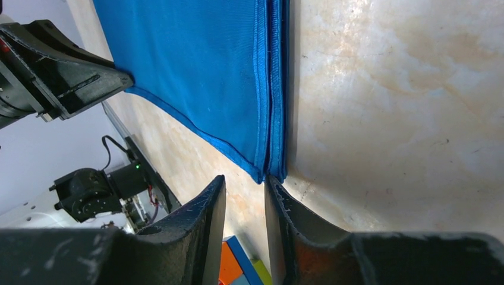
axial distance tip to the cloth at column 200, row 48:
70 mm
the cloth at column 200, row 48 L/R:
Left
